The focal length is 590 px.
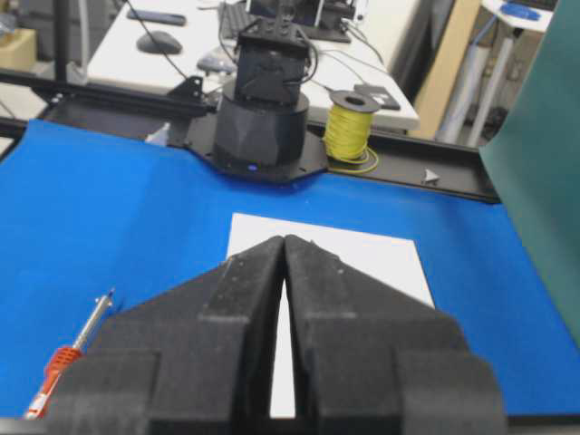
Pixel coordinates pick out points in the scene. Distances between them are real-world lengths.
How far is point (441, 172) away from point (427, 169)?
25 millimetres

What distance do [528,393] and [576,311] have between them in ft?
0.447

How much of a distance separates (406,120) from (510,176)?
390mm

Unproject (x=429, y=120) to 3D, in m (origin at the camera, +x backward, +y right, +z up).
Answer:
(-2.263, 0.549, 0.407)

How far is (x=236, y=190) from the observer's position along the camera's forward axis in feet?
2.356

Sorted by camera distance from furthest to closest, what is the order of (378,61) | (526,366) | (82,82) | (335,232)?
(378,61) → (82,82) → (335,232) → (526,366)

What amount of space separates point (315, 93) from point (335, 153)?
35.2cm

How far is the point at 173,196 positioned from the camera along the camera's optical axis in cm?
68.4

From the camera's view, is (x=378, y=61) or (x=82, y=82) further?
(x=378, y=61)

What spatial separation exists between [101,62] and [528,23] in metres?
1.440

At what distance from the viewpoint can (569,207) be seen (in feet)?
2.062

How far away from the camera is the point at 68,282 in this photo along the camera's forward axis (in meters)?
0.529

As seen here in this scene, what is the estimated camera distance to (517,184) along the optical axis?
0.747 metres

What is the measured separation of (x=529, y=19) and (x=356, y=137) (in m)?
1.463

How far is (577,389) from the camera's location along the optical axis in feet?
1.721

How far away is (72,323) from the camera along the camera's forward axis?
0.486 metres

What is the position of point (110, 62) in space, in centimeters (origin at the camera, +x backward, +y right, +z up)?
(-111.5, -33.4, 30.9)

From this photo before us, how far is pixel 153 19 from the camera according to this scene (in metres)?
1.390

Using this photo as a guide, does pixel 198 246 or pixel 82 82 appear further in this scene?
pixel 82 82

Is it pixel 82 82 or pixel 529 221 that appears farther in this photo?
pixel 82 82

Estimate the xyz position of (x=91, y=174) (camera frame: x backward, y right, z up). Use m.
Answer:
(-0.699, -0.232, 0.061)

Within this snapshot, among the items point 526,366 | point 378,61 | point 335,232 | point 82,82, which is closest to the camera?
point 526,366

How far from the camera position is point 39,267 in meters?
0.540
